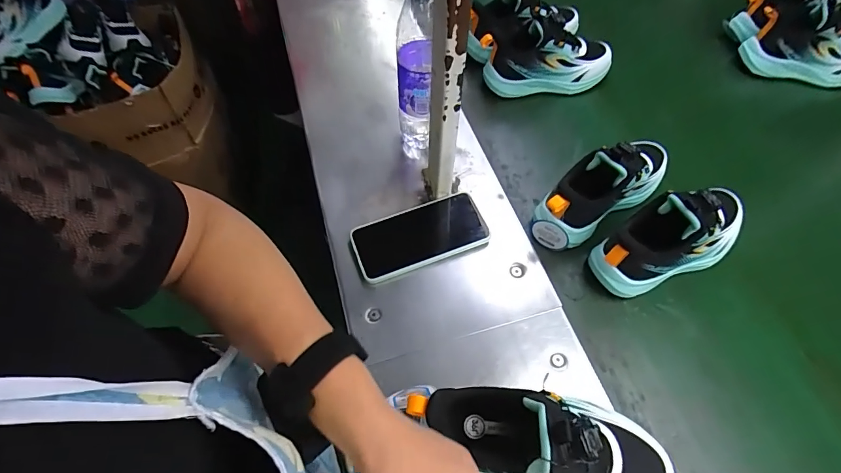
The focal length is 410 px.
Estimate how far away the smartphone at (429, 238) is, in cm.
50.7
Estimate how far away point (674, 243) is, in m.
0.433
